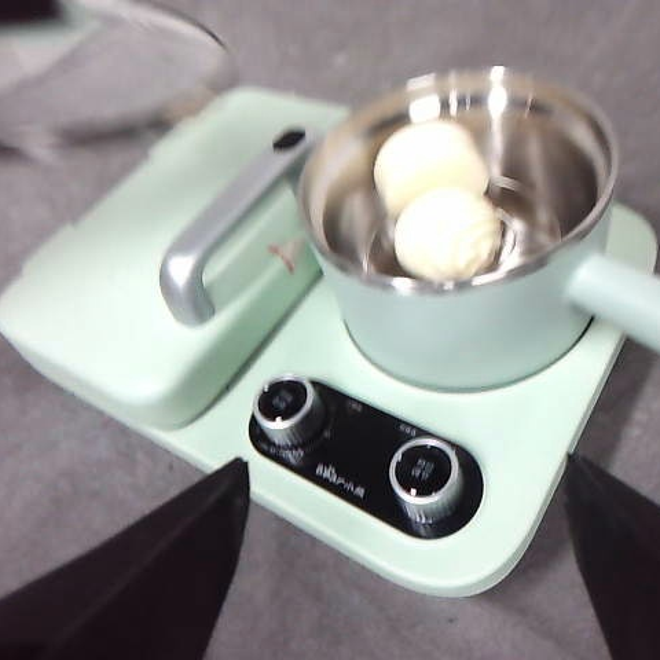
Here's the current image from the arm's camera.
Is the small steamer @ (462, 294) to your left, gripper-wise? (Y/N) N
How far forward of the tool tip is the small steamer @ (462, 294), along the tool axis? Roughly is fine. 6 in
